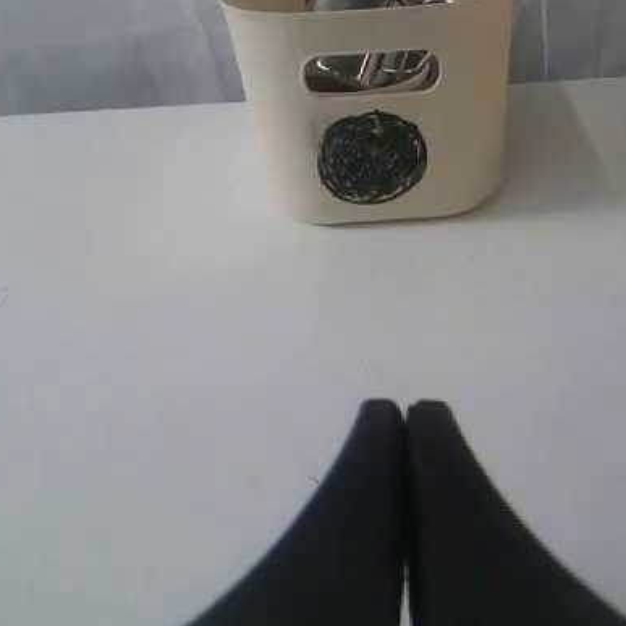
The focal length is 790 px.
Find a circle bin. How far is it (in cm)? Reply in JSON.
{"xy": [369, 156], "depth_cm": 48.2}
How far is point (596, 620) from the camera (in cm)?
6.6
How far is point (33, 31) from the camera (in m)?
0.739
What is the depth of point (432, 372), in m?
0.393
